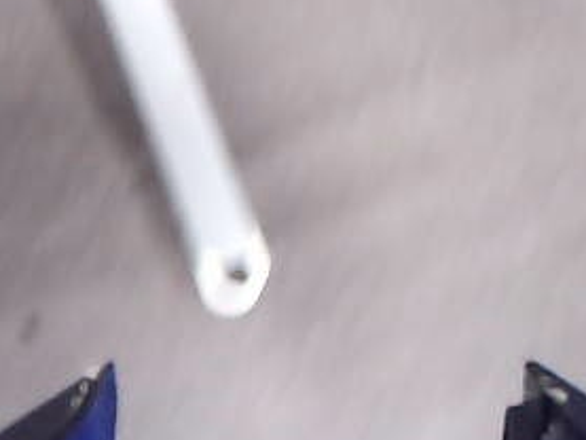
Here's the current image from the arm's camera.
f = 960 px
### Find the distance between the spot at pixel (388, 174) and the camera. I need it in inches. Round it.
Close to 12 inches.

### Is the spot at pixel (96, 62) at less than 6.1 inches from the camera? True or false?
False

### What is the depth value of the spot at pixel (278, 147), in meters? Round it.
Roughly 0.31 meters from the viewpoint.

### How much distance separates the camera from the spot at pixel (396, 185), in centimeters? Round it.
31 centimeters from the camera.

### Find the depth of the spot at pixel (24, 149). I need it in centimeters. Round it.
It's roughly 30 centimeters from the lens.

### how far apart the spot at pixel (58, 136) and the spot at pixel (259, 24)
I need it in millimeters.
Somewhere around 76 millimeters.

